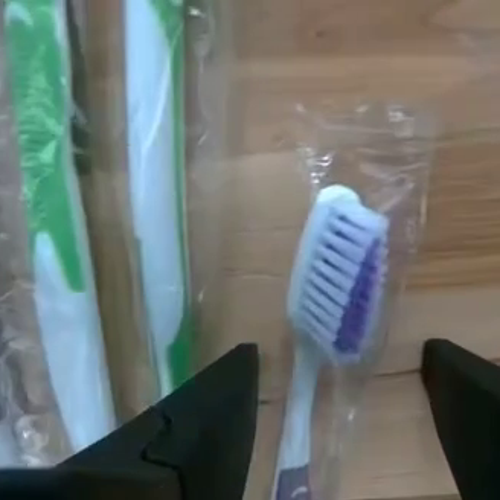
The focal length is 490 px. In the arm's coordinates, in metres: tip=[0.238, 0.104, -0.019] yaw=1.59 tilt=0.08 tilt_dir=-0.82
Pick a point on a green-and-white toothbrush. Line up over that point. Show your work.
Green-and-white toothbrush: at (154, 205)
Spot straight below the gripper: (352, 357)
Offset right in the image ≈ -0.037 m
Offset up in the image ≈ 0.036 m
Image right, in the arm's axes = (cos(yaw), sin(yaw)) = (cos(1.59), sin(1.59)) = (-0.019, 1.000)
Image up, in the arm's axes = (-sin(yaw), cos(yaw)) = (-1.000, -0.019)
Move = offset right × image right + offset up × image up = -0.037 × (-0.019, 1.000) + 0.036 × (-1.000, -0.019) = (-0.035, -0.038) m
Goal = tip + move = (0.238, 0.104) + (-0.035, -0.038) = (0.203, 0.066) m
Distance to move = √((-0.035)² + (-0.038)²) = 0.052 m
Lined up already (within 0.02 m)? 0.052 ≥ 0.02, so no
